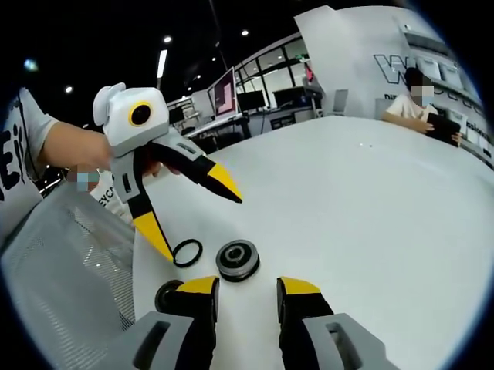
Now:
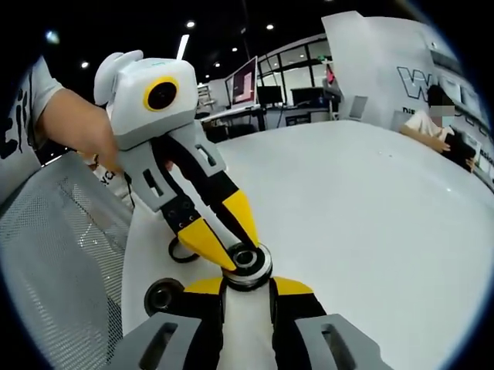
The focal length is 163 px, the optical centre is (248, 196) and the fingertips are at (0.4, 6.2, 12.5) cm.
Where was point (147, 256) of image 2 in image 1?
[153, 265]
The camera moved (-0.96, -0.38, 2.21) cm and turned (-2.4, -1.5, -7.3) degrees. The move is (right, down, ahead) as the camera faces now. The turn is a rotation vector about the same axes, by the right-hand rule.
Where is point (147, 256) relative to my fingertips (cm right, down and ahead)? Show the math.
Same point in image 1: (153, 265)
Lens distortion: too large to triangulate
Depth by eye ≈ 15.8 cm
Right of the camera ≈ -11.9 cm
Down from the camera ≈ 7.1 cm
Offset = (right, down, depth) - fingertips = (-11.9, 7.1, 15.8) - (0.4, 6.2, 12.5) = (-12.3, 0.9, 3.3) cm
Would closing now pinch that exact spot? no
